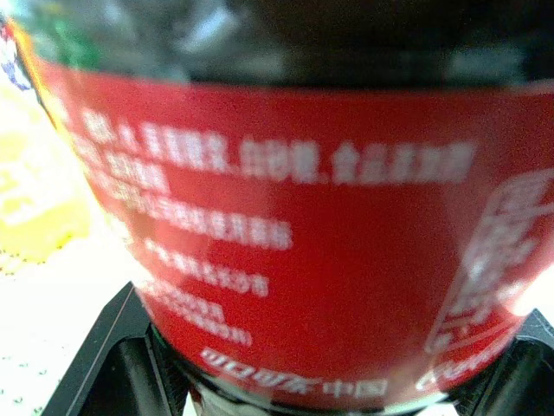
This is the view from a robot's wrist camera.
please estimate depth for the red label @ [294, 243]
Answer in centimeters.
4.2 cm.
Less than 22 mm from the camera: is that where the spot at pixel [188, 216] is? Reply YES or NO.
NO
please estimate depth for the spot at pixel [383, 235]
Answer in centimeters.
4.1 cm or so.
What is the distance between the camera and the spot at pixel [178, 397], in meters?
The depth is 0.070 m.
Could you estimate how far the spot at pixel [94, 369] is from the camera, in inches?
Roughly 2.2 in.
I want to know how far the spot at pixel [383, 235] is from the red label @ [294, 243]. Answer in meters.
Approximately 0.011 m.
